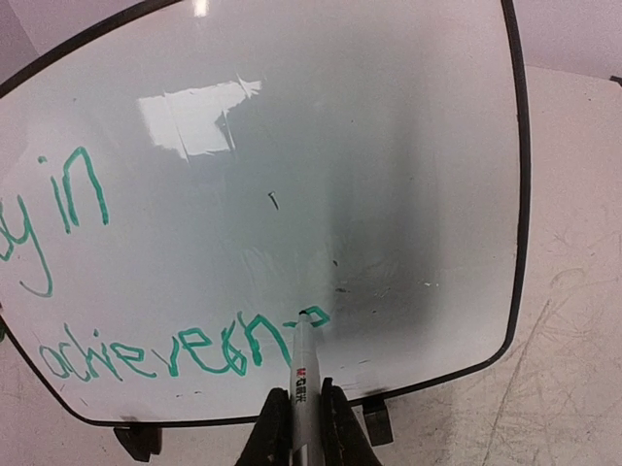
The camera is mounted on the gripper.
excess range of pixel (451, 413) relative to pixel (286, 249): 1.6in
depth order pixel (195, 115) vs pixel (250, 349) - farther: pixel (250, 349)
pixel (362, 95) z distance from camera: 4.4in
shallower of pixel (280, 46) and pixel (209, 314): pixel (280, 46)
